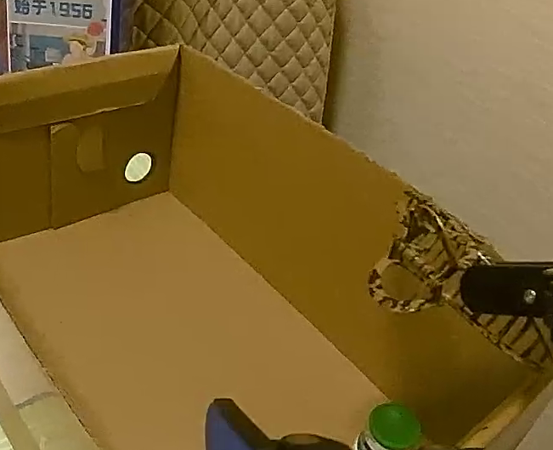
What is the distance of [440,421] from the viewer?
0.352 metres

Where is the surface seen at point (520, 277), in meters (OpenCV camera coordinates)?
(0.091, 0.018, 0.221)

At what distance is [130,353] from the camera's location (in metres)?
0.374

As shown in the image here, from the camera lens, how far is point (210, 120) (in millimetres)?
448

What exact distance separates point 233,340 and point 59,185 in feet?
0.542

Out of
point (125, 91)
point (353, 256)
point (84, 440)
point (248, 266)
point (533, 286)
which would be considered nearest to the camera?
point (84, 440)

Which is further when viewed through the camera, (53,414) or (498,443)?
(498,443)

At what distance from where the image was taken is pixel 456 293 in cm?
23.9

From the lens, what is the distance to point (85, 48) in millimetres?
559

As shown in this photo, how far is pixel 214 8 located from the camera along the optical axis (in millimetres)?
752

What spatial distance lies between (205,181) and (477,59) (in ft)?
1.673

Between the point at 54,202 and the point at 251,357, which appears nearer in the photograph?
the point at 251,357

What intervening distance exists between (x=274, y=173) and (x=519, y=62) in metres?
0.511

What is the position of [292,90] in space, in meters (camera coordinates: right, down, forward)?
(0.027, -0.188, 0.888)

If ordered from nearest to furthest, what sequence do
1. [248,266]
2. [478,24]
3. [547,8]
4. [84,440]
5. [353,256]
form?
[84,440] → [353,256] → [248,266] → [547,8] → [478,24]

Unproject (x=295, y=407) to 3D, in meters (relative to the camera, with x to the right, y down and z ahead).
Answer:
(0.014, 0.106, 0.368)

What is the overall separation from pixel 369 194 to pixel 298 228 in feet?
0.229

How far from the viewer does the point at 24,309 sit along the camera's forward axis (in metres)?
0.379

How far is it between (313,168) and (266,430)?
15.5 centimetres

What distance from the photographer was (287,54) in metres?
0.854

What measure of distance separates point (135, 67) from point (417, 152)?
599 mm

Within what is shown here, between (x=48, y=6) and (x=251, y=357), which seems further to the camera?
(x=48, y=6)

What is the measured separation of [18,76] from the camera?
366 mm
